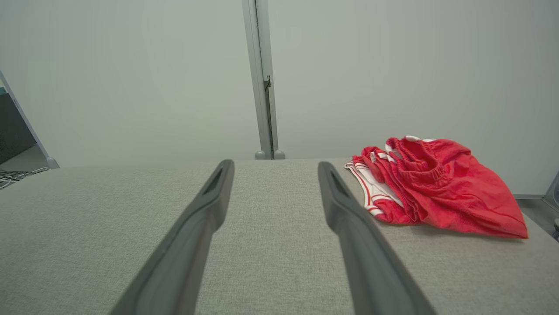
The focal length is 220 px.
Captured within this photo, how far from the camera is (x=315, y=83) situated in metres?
0.650

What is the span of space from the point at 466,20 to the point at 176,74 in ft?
2.741

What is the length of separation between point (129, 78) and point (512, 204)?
97.6 cm

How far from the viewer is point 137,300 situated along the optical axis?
49 mm

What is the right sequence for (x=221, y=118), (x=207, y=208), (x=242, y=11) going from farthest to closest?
(x=221, y=118), (x=242, y=11), (x=207, y=208)

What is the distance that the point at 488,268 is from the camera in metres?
0.221

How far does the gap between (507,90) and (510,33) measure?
0.157 m

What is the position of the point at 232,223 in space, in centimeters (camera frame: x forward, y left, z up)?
(29.8, 6.4, -9.8)

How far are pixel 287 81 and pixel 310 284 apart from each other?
566 millimetres

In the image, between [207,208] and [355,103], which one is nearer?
[207,208]

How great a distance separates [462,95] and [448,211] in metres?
0.536

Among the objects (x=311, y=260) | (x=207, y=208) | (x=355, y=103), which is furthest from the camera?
(x=355, y=103)

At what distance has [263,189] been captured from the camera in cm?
36.6

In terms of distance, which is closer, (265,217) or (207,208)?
(207,208)

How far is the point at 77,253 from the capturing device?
0.882 ft

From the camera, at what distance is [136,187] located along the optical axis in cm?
40.4

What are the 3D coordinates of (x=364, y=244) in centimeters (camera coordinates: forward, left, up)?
(6.4, -2.6, -2.8)

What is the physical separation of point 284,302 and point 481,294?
19.5 cm

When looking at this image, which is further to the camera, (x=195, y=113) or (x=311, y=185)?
(x=195, y=113)

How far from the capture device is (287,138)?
0.746m

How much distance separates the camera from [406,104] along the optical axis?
0.647 metres

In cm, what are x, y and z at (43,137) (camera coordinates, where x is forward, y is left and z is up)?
(87.5, 101.4, 6.6)

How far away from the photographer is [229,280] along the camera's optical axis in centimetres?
22.7
